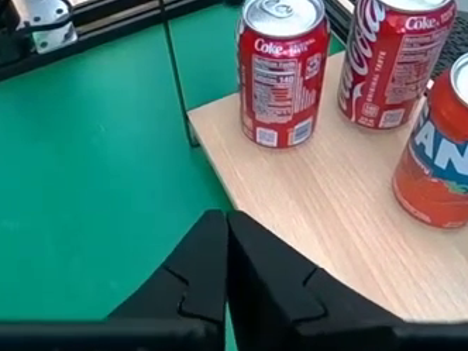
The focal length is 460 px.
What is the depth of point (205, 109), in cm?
42.8
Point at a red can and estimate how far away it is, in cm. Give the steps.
Position in the image: (405, 14)
Opposite edges: (350, 33), (439, 55)
Apparent size = √((439 - 350)² + (55 - 33)²) = 92 px
Real size ≈ 6.4 cm
Depth = focal length × real size / apparent size = 460 × 6.4 / 92 = 32.0 cm
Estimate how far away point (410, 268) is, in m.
0.324
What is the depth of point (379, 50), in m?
0.322
